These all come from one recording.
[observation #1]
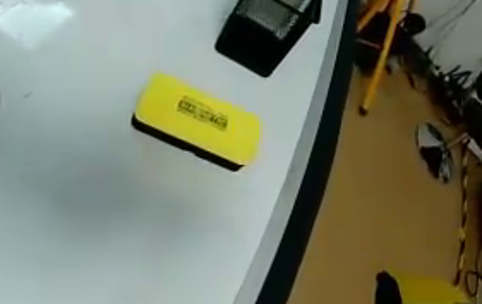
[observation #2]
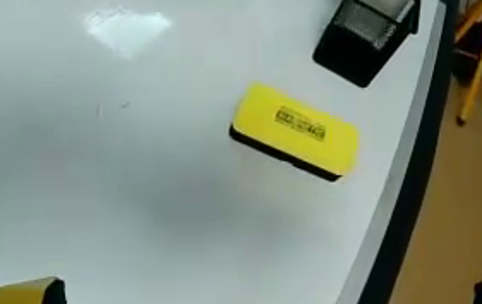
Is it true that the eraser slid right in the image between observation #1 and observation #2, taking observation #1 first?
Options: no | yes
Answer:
yes
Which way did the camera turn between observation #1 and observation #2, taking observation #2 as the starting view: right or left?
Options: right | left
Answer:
right
